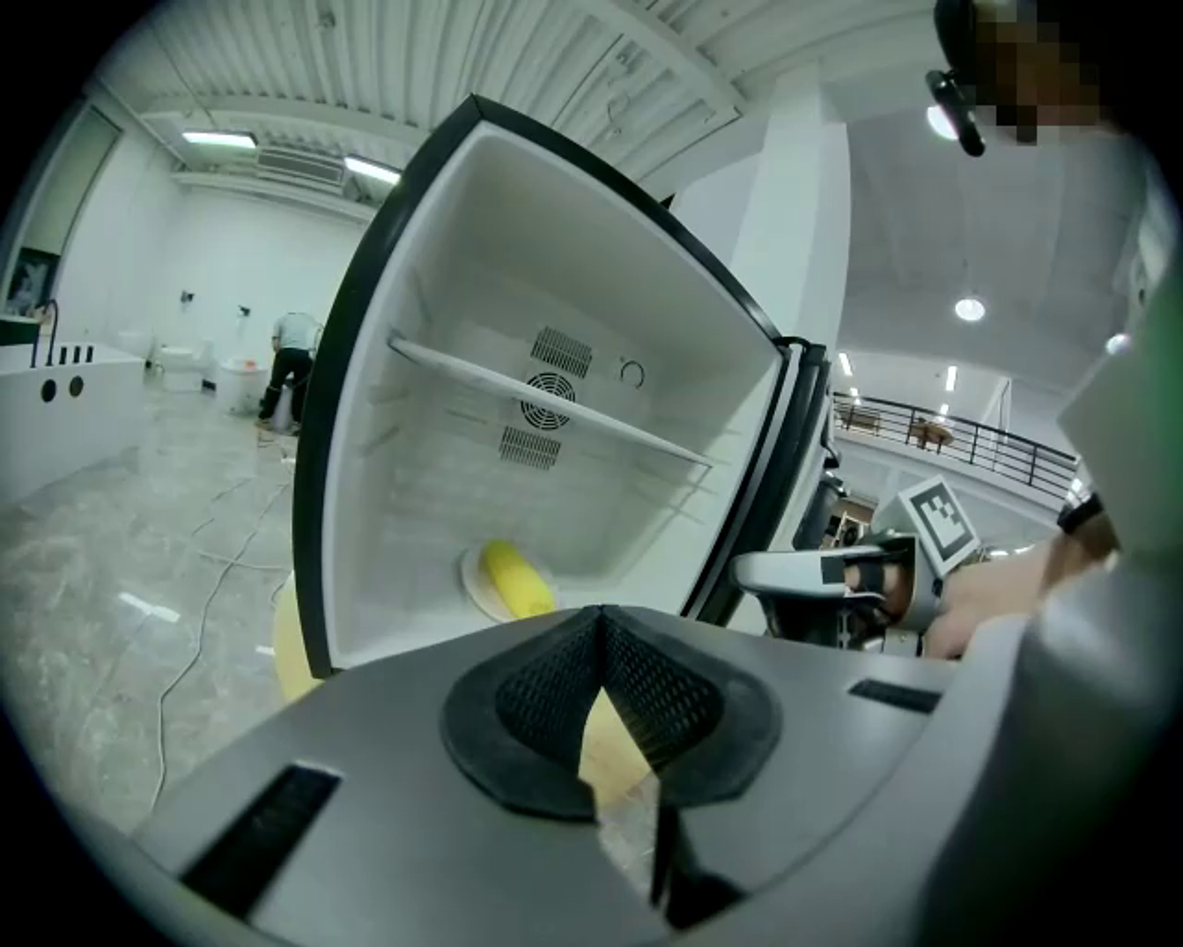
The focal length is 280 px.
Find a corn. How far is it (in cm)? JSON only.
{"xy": [516, 581], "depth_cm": 32.4}
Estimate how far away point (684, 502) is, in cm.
37.1
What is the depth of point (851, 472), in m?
4.207
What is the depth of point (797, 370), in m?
0.286
